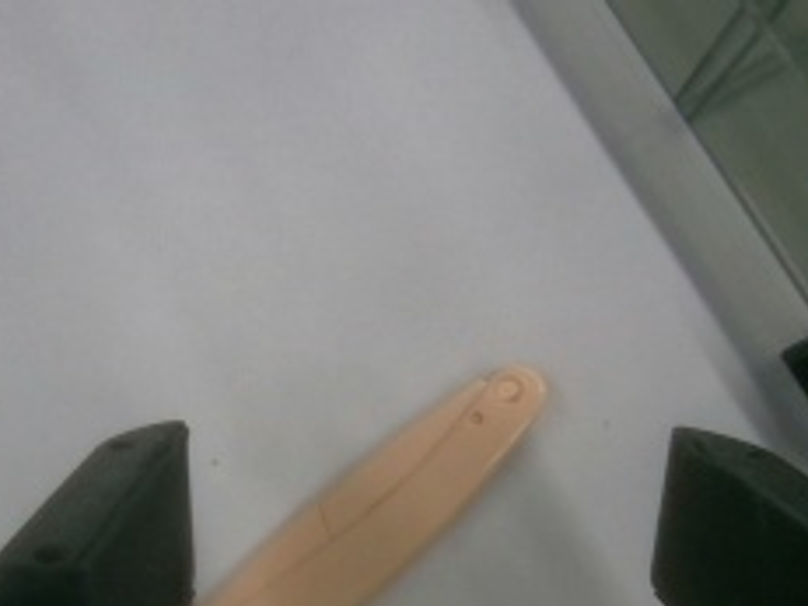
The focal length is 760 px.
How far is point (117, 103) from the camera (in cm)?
13.9
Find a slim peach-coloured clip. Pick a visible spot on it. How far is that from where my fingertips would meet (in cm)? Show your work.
Where the fingertips would meet: at (415, 464), depth ≈ 11.2 cm
Slim peach-coloured clip: at (355, 537), depth ≈ 12.3 cm
Ahead = object depth - fingertip depth = 12.3 - 11.2 = 1.1 cm
Right of the fingertips ≈ -0.9 cm
Down from the fingertips ≈ 1.2 cm
Distance = sqrt(ahead^2 + right^2 + down^2) = sqrt(1.1^2 + (-0.9)^2 + 1.2^2) = 1.9 cm
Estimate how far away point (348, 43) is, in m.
0.141
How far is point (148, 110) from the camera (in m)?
0.139
